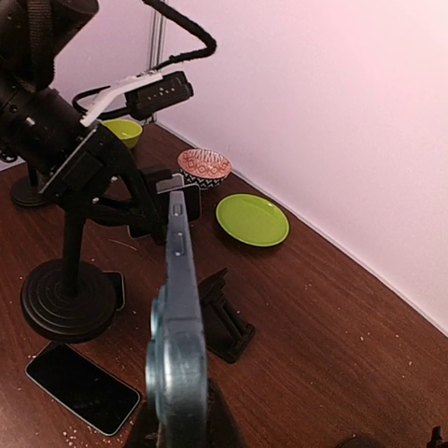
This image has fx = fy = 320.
When the dark phone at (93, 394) is dragged toward the photo's centre, which side of it trails, left or right?
left
Does the right side of the frame lie nearer to the dark phone than the left side does?
no
